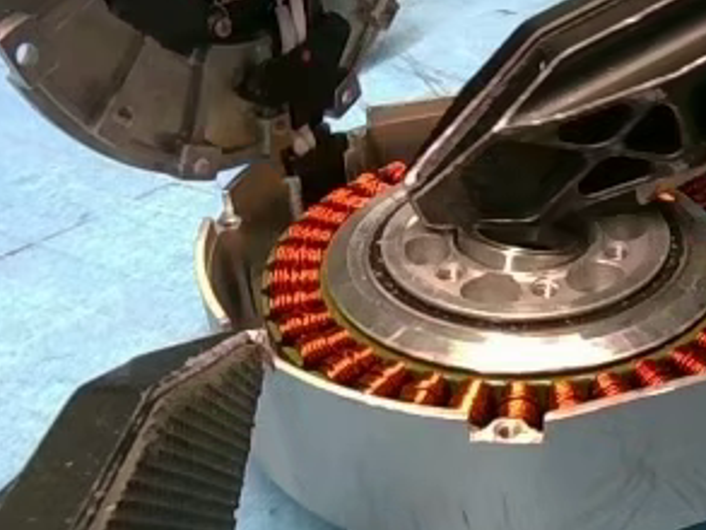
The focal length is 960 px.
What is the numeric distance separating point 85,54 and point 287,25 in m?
0.039

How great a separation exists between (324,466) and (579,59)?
0.205 feet

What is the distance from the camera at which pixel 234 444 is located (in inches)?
3.89

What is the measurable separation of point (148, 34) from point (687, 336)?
0.273 ft

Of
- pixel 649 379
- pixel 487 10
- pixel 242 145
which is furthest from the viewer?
pixel 487 10

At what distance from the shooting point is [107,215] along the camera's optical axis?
22.1 centimetres

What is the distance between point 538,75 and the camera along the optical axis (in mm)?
127

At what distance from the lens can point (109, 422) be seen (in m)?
0.078

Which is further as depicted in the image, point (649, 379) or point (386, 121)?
point (386, 121)

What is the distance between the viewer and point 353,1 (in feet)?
0.546

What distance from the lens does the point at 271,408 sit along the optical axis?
0.394ft

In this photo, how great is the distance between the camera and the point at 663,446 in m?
0.104

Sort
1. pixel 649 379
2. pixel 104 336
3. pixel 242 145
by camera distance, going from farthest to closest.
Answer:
pixel 104 336
pixel 242 145
pixel 649 379

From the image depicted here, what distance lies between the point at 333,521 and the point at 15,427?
0.208ft

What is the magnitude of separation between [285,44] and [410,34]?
0.536 ft

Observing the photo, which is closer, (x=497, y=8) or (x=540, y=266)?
(x=540, y=266)

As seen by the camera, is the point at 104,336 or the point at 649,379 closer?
the point at 649,379

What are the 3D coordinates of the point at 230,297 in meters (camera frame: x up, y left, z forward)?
(-0.005, 0.017, 0.139)

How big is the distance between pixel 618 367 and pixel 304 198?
69 millimetres

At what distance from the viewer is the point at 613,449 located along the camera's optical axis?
4.02 inches

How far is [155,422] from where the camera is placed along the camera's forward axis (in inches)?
3.09

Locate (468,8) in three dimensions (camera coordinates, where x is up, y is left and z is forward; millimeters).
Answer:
(90, -41, 333)

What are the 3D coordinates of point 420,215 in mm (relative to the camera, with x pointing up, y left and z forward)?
(7, -10, 140)
